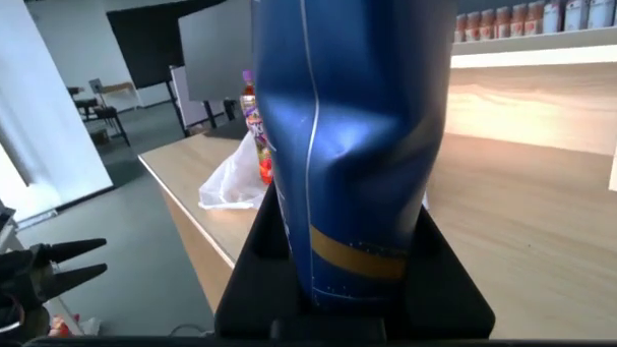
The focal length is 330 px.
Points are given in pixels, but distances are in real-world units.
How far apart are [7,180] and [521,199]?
3.930 m

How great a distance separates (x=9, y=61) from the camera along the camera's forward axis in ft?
9.423

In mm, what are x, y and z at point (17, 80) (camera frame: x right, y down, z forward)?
(-2588, -824, 2920)

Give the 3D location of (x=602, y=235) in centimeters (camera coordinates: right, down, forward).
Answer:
(31.5, 6.7, 35.2)

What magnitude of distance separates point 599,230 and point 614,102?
212mm

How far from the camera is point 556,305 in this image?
0.295 m

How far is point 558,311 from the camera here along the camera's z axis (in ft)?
0.949

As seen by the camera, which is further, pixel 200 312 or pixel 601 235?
pixel 200 312

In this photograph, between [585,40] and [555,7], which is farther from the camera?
[555,7]

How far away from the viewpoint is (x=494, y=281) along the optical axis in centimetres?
33.4

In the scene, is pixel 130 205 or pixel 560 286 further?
pixel 130 205

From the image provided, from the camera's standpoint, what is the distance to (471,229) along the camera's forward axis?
1.352 feet

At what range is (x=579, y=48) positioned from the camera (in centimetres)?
37.2

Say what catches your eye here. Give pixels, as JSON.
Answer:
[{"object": "tube", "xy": [353, 120]}]

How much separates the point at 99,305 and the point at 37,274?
1.729 meters

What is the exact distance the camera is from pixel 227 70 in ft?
3.463

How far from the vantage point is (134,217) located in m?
2.795

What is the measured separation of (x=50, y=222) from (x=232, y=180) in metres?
3.476
